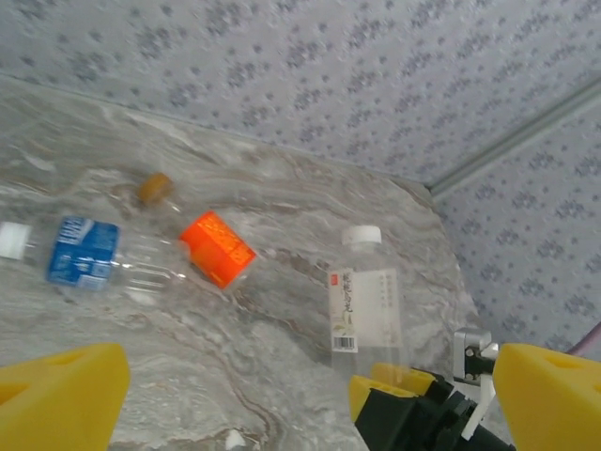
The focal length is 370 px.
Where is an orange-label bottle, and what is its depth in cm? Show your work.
Pixel: (216, 246)
Edge pixels: (190, 224), (239, 273)
Span in the image = sqrt((239 - 190)^2 + (273 - 224)^2) = 69 px
Actual span: about 7.7 cm
Depth = focal length * actual span / span in the image = 370 * 7.7 / 69 = 41.3 cm
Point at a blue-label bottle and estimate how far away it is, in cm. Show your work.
Pixel: (83, 252)
Edge pixels: (86, 289), (97, 222)
Span in the image = sqrt((97 - 86)^2 + (289 - 222)^2) = 68 px
Actual span: about 6.2 cm
Depth = focal length * actual span / span in the image = 370 * 6.2 / 68 = 33.7 cm
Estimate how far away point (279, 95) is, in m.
0.56
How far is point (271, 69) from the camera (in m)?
0.51
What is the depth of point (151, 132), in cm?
49.2
